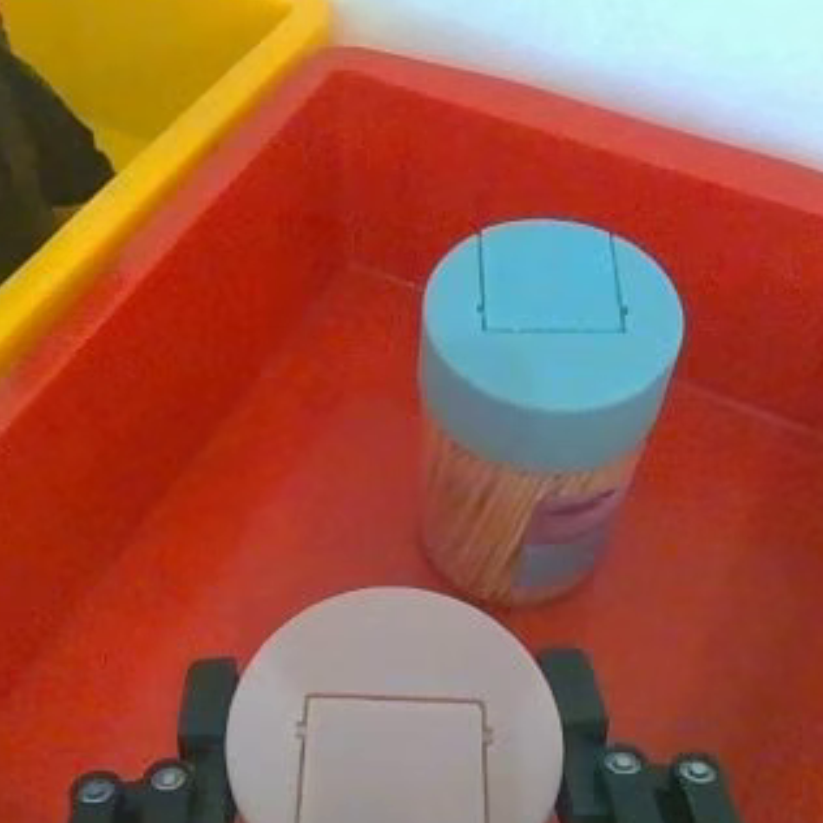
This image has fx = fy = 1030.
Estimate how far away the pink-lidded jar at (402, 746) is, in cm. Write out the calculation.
Real span ≈ 4.9 cm
Edge pixels: (225, 746), (563, 746)
Span in the image = 563 - 225 = 338 px
Distance from the camera = focal length · real span / span in the image = 1030 · 4.9 / 338 = 14.9 cm
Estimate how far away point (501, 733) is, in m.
0.149
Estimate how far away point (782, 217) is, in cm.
23.3
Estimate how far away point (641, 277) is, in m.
0.195
